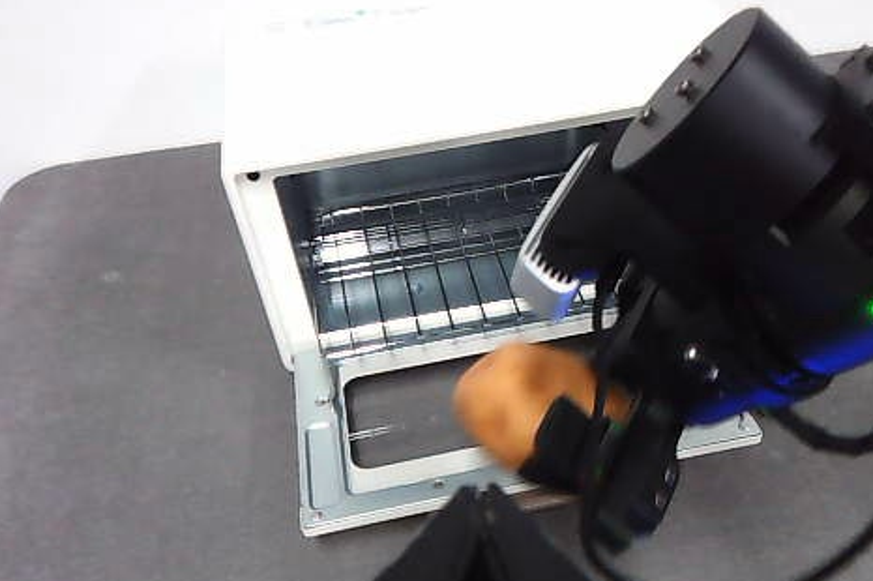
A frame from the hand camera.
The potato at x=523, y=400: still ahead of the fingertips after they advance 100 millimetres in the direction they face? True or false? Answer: true
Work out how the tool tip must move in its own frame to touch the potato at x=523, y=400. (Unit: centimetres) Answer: In the gripper's own frame, the offset from the fingertips to the potato at x=523, y=400 is 1.8 centimetres right, 8.2 centimetres down and 23.1 centimetres forward.
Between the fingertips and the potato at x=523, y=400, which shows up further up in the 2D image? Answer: The potato at x=523, y=400 is further up in the 2D image.
